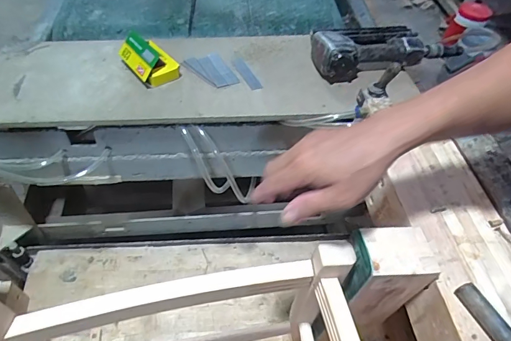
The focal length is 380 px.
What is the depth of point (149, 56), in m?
0.708
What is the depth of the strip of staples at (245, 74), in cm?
75.4
